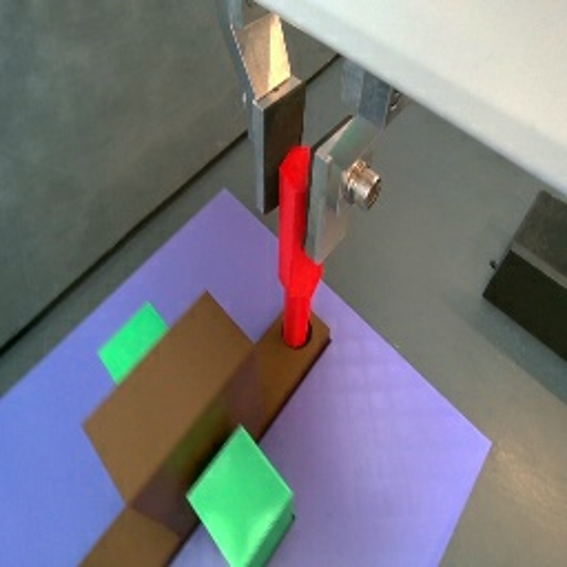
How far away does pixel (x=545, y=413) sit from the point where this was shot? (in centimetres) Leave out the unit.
25.5
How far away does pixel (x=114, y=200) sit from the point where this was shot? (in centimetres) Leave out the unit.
32.6
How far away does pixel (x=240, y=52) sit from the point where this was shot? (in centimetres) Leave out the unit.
12.0
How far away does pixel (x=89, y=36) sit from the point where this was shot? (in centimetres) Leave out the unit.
30.8
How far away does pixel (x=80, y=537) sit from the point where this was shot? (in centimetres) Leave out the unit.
18.0
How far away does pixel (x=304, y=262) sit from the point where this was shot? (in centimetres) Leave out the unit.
16.0
